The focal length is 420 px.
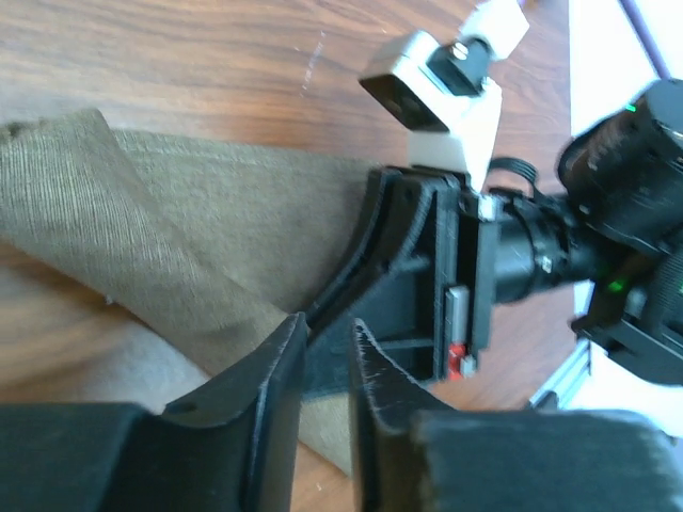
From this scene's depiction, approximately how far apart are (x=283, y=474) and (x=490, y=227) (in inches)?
4.89

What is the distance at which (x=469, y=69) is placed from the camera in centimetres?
16.6

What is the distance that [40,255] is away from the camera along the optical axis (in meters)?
0.136

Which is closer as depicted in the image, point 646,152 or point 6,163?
point 6,163

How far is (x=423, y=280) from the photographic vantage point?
0.631 feet

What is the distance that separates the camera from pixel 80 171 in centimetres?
13.6

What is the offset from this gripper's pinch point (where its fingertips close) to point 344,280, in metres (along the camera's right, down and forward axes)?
(0.006, -0.014, 0.057)

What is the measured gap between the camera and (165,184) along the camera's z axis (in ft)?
0.578

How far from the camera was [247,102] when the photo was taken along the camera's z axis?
0.204 metres

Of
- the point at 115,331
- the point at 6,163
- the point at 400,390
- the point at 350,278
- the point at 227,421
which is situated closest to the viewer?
the point at 227,421

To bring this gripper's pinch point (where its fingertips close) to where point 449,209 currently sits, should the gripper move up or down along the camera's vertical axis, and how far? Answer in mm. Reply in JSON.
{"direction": "up", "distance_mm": 46}

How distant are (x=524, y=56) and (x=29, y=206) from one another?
50.4 cm

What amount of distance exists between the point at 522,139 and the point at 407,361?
0.367 m

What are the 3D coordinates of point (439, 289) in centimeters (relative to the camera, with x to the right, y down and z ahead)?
(4.1, 1.4, 18.7)

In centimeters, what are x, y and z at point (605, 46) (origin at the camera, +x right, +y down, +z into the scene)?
(38.7, -32.0, 61.8)

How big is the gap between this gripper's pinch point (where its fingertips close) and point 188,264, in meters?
0.062

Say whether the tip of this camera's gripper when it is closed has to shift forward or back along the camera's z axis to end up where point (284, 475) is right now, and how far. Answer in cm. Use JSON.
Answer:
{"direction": "back", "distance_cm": 3.3}

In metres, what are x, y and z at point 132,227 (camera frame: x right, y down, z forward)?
(-0.077, -0.011, 0.147)

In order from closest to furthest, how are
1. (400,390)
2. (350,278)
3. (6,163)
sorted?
(400,390) < (6,163) < (350,278)

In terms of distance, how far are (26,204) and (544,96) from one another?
56.0cm

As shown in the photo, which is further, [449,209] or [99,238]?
[449,209]

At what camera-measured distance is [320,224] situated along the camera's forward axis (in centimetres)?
24.2

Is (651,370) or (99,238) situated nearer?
(99,238)

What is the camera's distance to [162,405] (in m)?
0.177

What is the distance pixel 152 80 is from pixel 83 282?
8.7cm

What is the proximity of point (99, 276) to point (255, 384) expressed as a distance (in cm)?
9.2

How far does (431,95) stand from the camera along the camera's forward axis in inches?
6.92
